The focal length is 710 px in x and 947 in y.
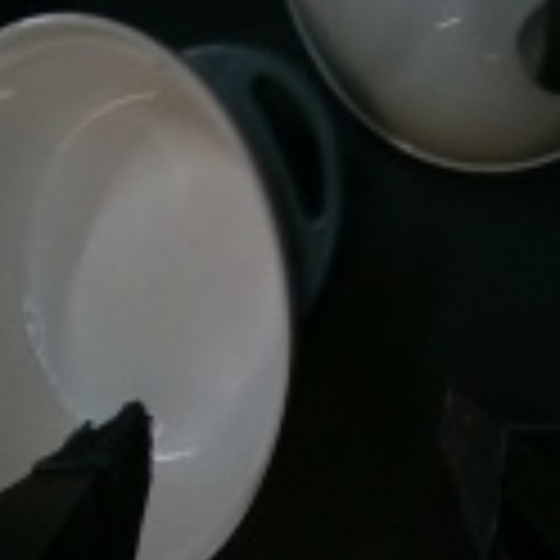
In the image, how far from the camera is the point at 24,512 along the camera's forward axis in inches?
3.83

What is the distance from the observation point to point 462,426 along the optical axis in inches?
5.29

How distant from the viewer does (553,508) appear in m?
0.102

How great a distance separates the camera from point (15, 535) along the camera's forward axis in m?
0.091

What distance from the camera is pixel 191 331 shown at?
0.207 m
